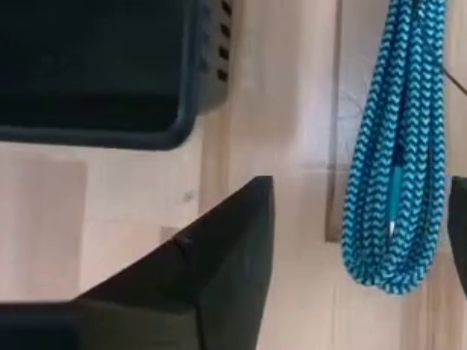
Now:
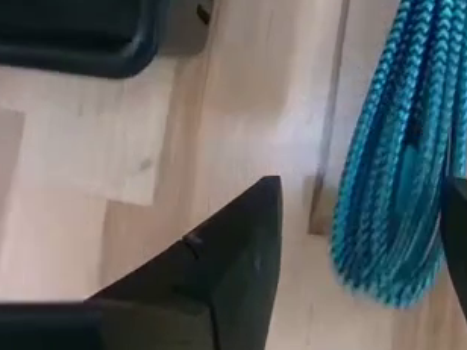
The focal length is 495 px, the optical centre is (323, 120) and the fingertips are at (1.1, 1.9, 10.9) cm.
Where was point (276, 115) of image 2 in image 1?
[289, 143]
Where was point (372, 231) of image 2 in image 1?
[373, 237]
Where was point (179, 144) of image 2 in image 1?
[213, 177]
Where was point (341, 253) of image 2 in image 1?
[352, 255]
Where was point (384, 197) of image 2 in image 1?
[380, 210]
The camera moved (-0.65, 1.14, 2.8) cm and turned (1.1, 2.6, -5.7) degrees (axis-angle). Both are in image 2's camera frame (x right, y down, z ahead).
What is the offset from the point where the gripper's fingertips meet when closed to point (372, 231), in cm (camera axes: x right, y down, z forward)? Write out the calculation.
Same point in image 1: (373, 237)
Lens distortion: small
With the camera's turn undone = (373, 237) rotated by (-1.1, -2.6, 5.7) degrees = (338, 250)
Shift in x = 338 - 372 = -34 px
Pixels from centre = 338 - 323 = 15 px
Depth = (focal length * move right - pixels from centre * move ahead) / shift = (495 * (-0.65) - 15 * 2.8) / (-34) = (-321.75 - 42) / (-34) = -363.75 / (-34) = 10.7 cm
Right of the camera = (x - centre x) * depth / focal length = (372 - 323) * 10.7 / 495 = 1.1 cm
Down from the camera = (y - centre y) * depth / focal length = (231 - 120) * 10.7 / 495 = 2.4 cm
From the fingertips = (right, down, depth) - fingertips = (1.1, 2.4, 10.7) - (1.1, 1.9, 10.9) = (0.0, 0.5, -0.2) cm
Would closing now pinch that exact spot? yes
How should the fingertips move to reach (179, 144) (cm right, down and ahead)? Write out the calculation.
Same point in image 1: (213, 177)
Lens distortion: small
With the camera's turn undone = (213, 177) rotated by (-1.1, -2.6, 5.7) degrees = (183, 175)
Shift in y = 175 - 144 = 31 px
Pixels from centre = 175 - 120 = 55 px
Depth = (focal length * move down - pixels from centre * move ahead) / shift = (495 * 1.14 - 55 * 2.8) / 31 = (564.3 - 154) / 31 = 410.3 / 31 = 13.2 cm
Right of the camera = (x - centre x) * depth / focal length = (179 - 323) * 13.2 / 495 = -3.8 cm
Down from the camera = (y - centre y) * depth / focal length = (144 - 120) * 13.2 / 495 = 0.6 cm
From the fingertips = (right, down, depth) - fingertips = (-3.8, 0.6, 13.2) - (1.1, 1.9, 10.9) = (-4.9, -1.3, 2.3) cm
Would closing now pinch that exact spot? no
